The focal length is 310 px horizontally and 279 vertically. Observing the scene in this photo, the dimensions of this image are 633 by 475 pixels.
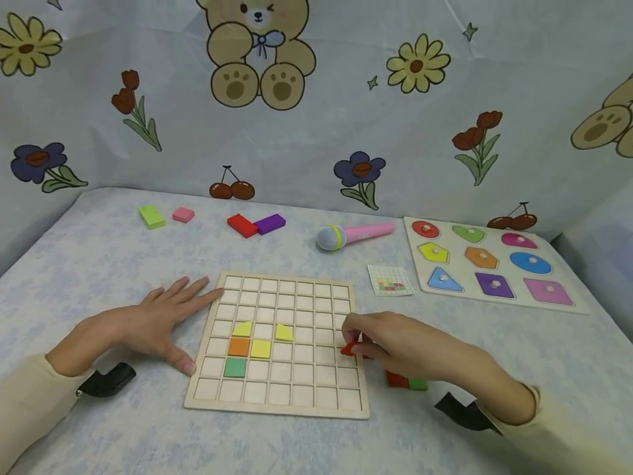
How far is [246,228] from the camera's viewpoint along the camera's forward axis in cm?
59.4

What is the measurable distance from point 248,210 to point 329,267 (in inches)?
8.65

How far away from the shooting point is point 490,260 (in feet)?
2.048

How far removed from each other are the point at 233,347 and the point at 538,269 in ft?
1.908

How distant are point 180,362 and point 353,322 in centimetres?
22.5

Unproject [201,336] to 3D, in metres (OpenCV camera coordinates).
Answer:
(-0.161, 0.153, 0.422)

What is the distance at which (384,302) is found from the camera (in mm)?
522

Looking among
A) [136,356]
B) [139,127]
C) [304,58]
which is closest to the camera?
[136,356]

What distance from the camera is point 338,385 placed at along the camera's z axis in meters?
0.401

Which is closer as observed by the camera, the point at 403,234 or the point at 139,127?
the point at 139,127

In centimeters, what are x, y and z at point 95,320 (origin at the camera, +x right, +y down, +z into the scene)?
(-23.9, 9.9, 32.0)

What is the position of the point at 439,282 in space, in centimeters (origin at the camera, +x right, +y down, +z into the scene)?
(21.7, 8.9, 56.4)

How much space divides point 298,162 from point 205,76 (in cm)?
22.7

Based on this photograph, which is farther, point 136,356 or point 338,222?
point 338,222

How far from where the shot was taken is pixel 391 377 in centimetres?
41.8

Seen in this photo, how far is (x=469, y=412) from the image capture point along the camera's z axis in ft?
1.178

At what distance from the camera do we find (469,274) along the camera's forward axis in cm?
58.8

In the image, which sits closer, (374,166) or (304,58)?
(304,58)

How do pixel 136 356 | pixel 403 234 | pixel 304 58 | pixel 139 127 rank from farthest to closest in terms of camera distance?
pixel 403 234, pixel 139 127, pixel 304 58, pixel 136 356

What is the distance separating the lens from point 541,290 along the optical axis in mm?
581

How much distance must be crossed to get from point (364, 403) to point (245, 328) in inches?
7.43

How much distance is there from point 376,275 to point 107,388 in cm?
42.4

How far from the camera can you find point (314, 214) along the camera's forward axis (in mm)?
667
